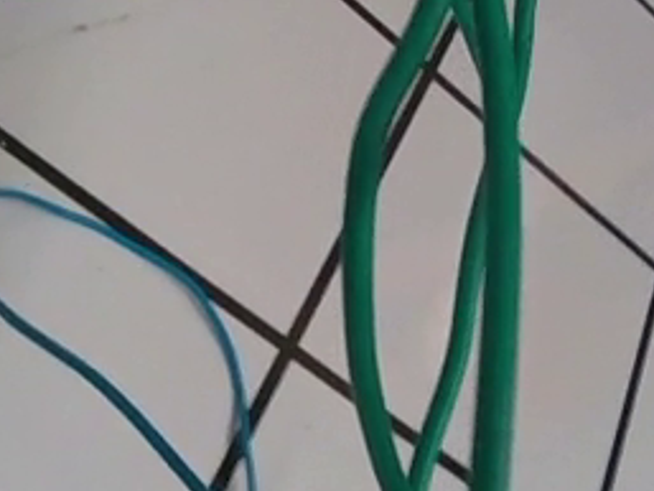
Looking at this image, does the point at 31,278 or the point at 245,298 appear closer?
the point at 31,278

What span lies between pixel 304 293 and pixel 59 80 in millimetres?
74

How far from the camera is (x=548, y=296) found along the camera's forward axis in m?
0.28

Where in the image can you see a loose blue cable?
(237, 382)

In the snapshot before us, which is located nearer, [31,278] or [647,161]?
[31,278]

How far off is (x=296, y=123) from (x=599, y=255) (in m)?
0.11

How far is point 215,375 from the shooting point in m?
0.22

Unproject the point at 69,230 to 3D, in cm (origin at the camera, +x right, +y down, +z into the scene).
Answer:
(-5.4, -0.3, 21.5)

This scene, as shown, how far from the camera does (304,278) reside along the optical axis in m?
0.24

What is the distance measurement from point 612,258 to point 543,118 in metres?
0.05

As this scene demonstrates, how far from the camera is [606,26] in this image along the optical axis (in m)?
0.34

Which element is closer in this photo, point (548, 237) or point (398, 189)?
point (398, 189)

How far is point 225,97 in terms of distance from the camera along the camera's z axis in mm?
248

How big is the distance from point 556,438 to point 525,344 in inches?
1.04

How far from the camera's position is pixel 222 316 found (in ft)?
0.75

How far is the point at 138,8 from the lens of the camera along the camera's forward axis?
242 mm

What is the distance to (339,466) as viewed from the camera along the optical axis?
0.757 ft

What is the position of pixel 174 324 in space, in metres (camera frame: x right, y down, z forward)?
(-0.033, 0.017, 0.220)

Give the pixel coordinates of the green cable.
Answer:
(474, 253)
